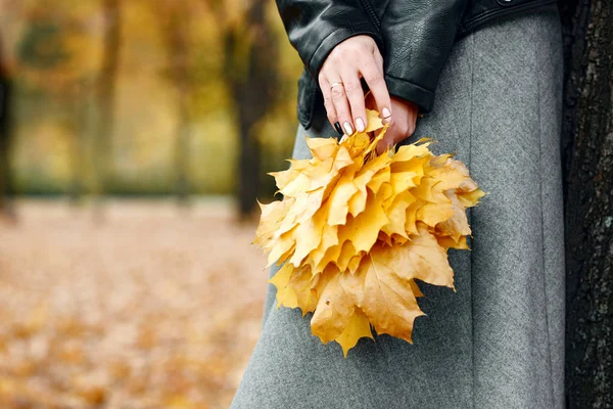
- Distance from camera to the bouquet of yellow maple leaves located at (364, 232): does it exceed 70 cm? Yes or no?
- Yes.
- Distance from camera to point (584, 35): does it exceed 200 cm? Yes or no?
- No.
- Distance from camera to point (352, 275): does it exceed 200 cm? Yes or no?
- No.
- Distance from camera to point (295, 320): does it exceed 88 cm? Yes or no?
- Yes.
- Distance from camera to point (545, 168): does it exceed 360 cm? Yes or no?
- No.
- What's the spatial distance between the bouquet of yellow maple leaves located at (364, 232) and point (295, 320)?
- Approximately 8.6 in.
